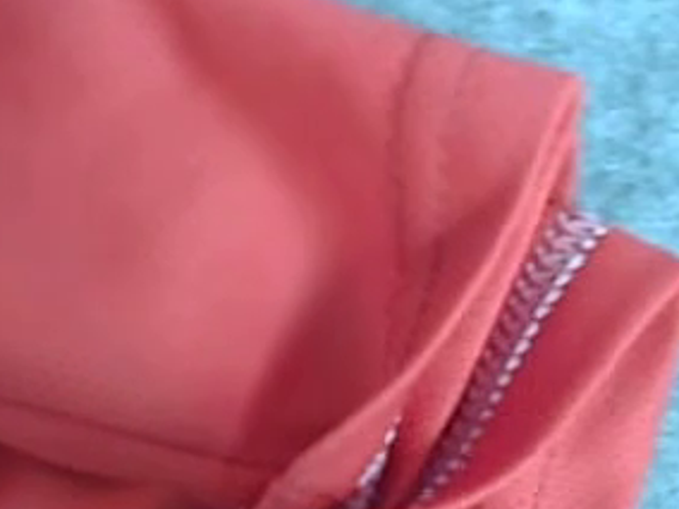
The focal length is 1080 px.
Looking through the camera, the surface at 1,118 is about 13.2 centimeters away.
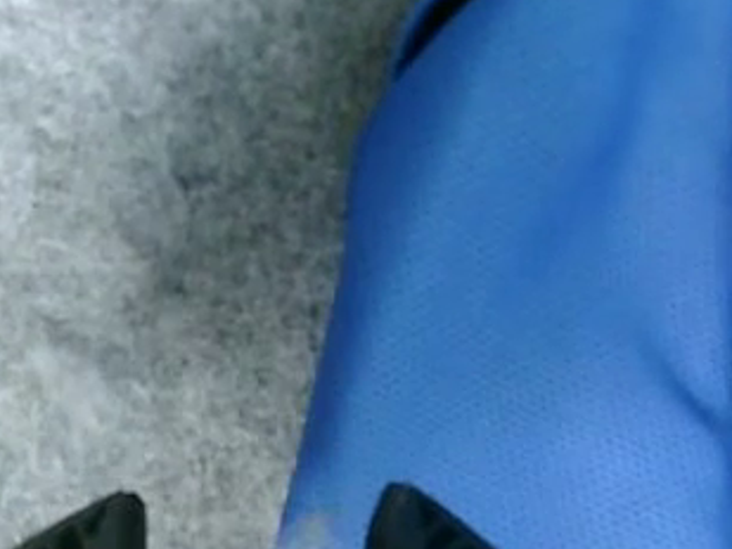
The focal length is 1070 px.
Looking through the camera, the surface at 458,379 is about 14.8 centimeters away.
